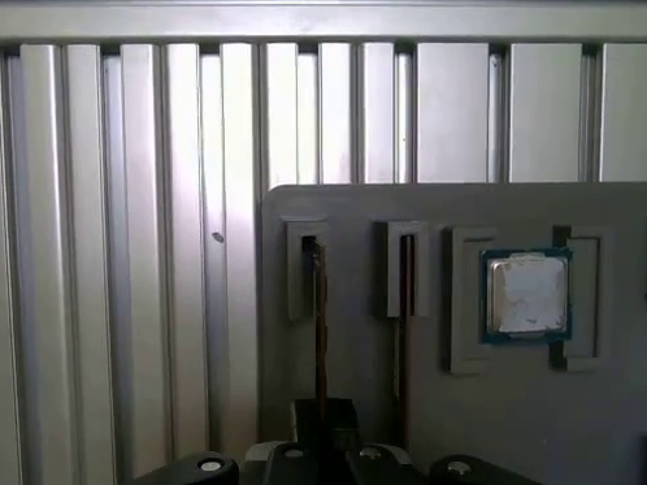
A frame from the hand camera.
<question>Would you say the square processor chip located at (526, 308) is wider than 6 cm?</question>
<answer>Nope.</answer>
